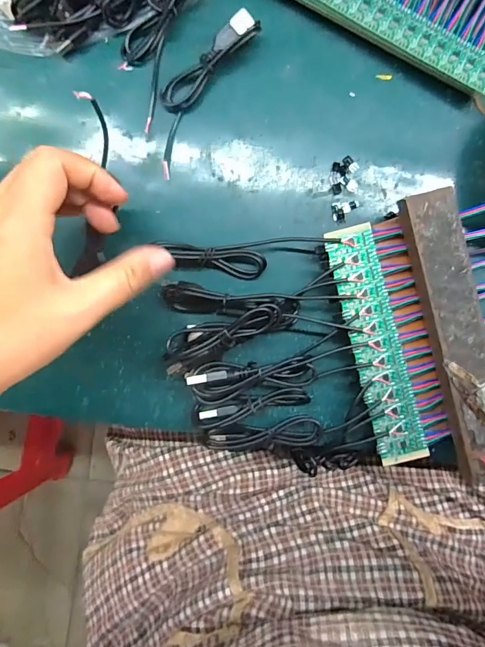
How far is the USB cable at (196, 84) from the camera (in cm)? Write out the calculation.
Edge pixels: (259, 22), (164, 176)
Actual size ~ 12.5 cm
Size in pixels = sqrt((259 - 164)**2 + (176 - 22)**2) = 181 px
Focal length ~ 420 px
Distance from the camera = focal length * actual size / size in pixels = 420 * 12.5 / 181 = 29.0 cm
